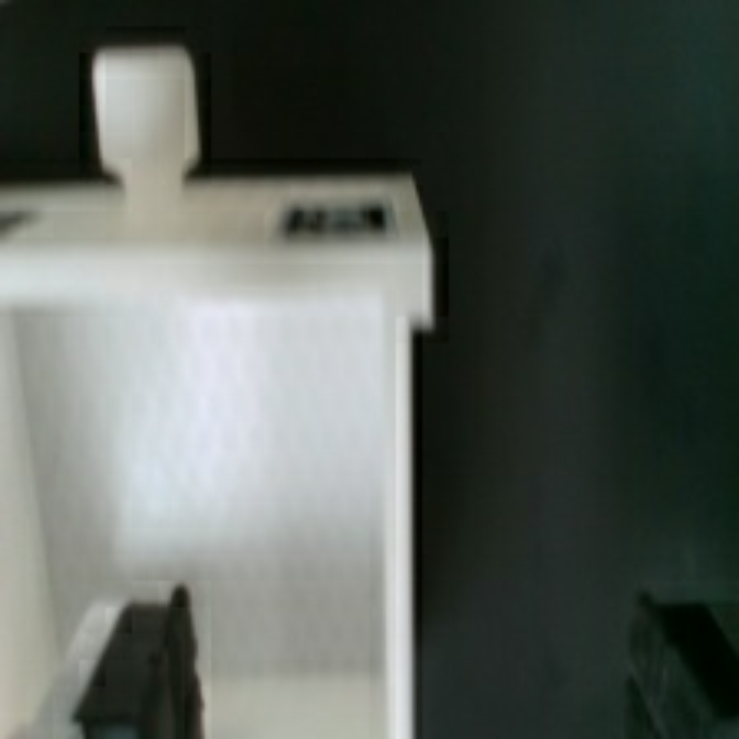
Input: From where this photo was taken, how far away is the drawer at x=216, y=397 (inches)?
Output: 5.4 in or so.
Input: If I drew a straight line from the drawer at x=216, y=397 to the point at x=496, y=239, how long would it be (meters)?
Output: About 0.076 m apart.
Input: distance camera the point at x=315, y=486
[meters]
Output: The depth is 0.143 m.
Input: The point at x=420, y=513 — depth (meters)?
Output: 0.144 m from the camera.
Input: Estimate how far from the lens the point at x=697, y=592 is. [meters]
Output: Close to 0.146 m.
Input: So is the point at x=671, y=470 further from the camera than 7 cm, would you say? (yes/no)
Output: Yes
